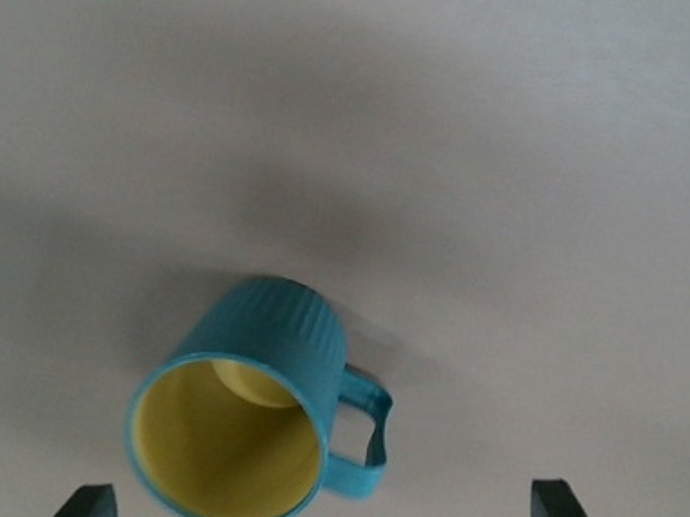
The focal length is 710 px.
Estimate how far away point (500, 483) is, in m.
0.376
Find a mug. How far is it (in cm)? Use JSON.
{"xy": [231, 425], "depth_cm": 34.9}
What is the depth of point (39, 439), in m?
0.399
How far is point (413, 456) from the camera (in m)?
0.377
